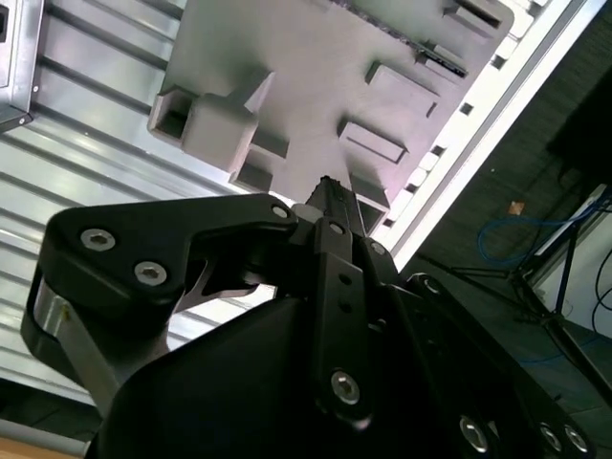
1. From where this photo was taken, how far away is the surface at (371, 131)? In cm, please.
30.6 centimeters
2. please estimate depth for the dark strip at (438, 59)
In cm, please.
26.2 centimeters
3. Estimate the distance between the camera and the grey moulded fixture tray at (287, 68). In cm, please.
28.8 centimeters
